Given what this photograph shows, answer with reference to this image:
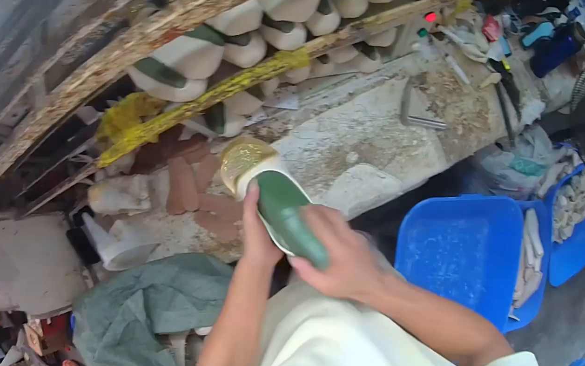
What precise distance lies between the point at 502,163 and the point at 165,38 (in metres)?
1.066

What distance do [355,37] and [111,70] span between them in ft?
1.378

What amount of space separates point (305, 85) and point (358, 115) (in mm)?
164

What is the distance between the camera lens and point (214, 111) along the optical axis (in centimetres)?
68.2

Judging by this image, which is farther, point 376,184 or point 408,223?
point 408,223

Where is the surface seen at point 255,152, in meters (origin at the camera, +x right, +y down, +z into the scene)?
(-0.063, -0.053, 0.486)

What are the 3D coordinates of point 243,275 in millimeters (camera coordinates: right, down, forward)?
(-72, 141, 417)

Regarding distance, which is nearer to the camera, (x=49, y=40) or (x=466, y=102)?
(x=49, y=40)

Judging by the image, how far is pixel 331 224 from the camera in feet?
1.252

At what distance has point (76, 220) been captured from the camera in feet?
2.688

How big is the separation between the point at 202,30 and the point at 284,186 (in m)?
0.299

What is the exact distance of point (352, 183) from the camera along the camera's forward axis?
2.413ft

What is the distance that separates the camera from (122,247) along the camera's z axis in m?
0.646

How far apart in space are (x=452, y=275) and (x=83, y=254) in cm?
138.0

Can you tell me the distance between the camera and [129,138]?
0.511 meters

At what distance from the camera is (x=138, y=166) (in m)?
0.806

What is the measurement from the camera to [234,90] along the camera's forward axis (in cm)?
49.2

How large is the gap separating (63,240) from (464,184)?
1706mm

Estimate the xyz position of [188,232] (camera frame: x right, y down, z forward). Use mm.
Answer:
(-299, 148, 791)

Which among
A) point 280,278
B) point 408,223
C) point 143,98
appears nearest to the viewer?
point 143,98

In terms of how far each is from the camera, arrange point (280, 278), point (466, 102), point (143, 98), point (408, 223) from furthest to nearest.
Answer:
1. point (408, 223)
2. point (466, 102)
3. point (280, 278)
4. point (143, 98)

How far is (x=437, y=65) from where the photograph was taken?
0.726 m

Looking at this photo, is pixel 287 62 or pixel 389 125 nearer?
pixel 287 62
